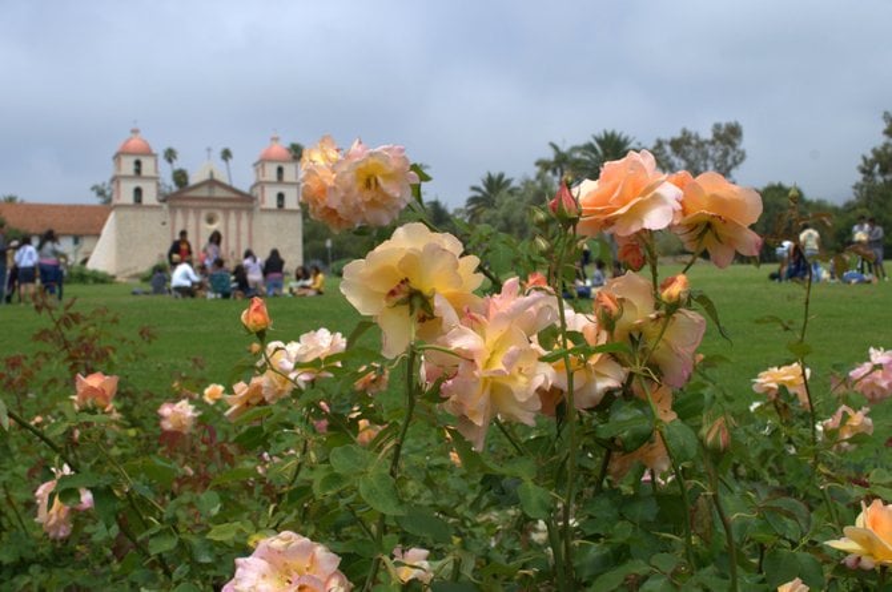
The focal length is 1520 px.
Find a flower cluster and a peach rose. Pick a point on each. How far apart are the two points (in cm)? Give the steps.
Flower cluster: at (670, 209), depth ≈ 115.3 cm
Peach rose: at (412, 285), depth ≈ 113.1 cm
Difference across the image ≈ 20.4 cm
Depth difference = 115.3 - 113.1 = 2.2 cm
Total distance = √(difference across the image² + depth difference²) = √(20.4² + 2.2²) = 20.5 cm
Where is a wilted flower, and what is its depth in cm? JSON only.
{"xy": [494, 361], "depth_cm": 112.5}
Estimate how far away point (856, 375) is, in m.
1.37
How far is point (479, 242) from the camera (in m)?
1.28
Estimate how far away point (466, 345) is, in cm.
112.0
